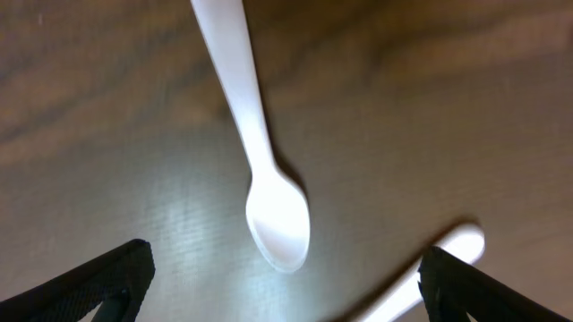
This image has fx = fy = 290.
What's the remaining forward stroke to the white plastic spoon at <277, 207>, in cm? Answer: 6.0 centimetres
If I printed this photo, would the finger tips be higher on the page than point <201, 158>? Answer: No
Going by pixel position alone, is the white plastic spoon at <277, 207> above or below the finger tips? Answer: Above
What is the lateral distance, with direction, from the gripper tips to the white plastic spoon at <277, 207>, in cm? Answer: Left by 0.3 centimetres
